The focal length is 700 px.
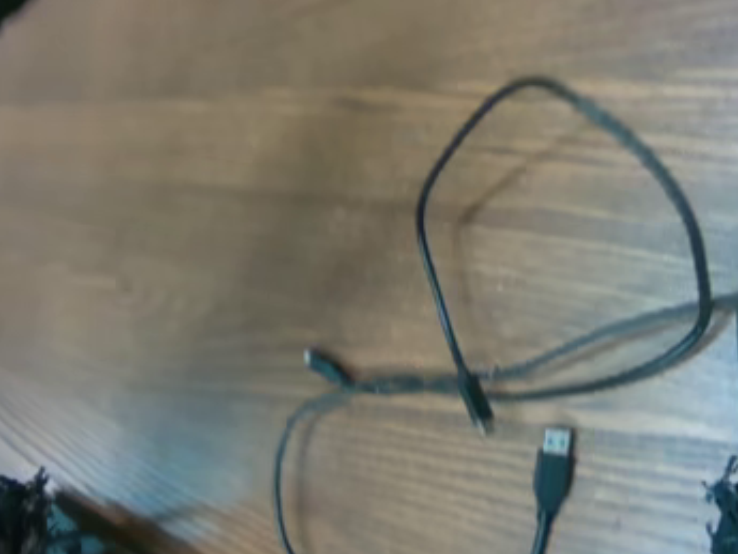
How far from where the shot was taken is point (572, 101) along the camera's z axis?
363mm

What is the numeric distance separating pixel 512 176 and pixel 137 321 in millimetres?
364

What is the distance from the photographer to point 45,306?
0.704 metres

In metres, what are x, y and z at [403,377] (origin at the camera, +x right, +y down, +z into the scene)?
(0.021, 0.060, 0.418)

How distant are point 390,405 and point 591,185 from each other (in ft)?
0.574

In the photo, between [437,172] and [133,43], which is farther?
[133,43]

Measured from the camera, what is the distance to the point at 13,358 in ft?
2.418

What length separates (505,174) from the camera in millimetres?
384

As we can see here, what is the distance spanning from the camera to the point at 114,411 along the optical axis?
23.99 inches

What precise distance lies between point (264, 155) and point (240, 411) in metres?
0.189

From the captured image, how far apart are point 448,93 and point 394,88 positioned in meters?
0.042

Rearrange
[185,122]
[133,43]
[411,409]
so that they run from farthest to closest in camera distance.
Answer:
[133,43] > [185,122] > [411,409]

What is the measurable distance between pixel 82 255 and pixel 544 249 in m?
0.474

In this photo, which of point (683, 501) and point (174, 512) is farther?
point (174, 512)

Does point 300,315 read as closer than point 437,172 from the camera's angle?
No

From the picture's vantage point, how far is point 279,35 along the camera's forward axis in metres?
0.516

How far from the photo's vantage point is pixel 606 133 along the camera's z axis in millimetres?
350

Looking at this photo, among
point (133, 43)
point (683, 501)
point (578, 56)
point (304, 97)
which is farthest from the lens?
point (133, 43)

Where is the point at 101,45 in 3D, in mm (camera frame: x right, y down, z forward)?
(-264, -228, 684)

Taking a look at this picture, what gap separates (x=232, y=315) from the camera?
0.521m

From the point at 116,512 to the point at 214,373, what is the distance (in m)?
0.174

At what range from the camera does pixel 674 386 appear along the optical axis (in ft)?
1.048

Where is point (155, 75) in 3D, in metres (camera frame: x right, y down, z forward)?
(-0.190, -0.179, 0.617)
